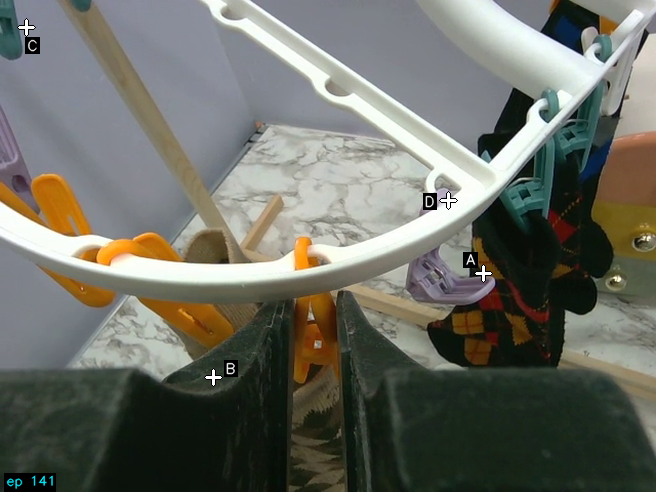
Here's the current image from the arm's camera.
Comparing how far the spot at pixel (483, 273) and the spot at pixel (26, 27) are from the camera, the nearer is the spot at pixel (483, 273).
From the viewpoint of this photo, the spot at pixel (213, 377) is 7.3 centimetres away.
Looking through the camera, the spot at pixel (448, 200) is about 13.5 centimetres away.
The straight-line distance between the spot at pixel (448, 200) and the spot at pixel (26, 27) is 59.7 centimetres.
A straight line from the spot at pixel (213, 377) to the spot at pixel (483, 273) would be 23.4 centimetres long.
